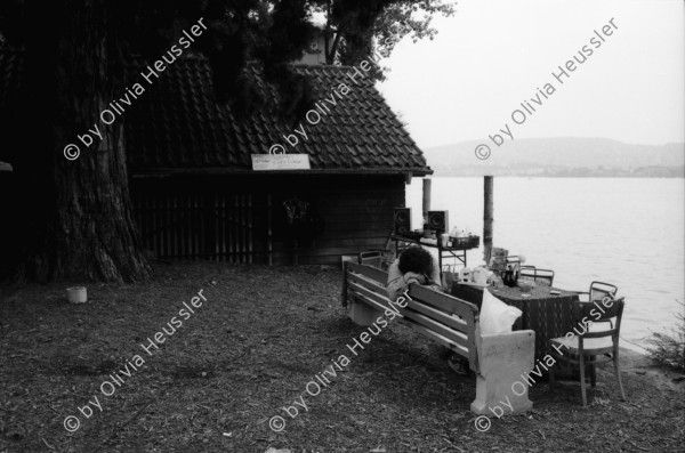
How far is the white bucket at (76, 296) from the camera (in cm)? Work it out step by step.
Opposite edges: (66, 295), (87, 295)
Physical span ≈ 28.8 cm
Span in the image = 87 − 66 = 21 px
Focal length ≈ 620 px
Depth = focal length × physical span / span in the image = 620 × 28.8 / 21 = 850.3 cm
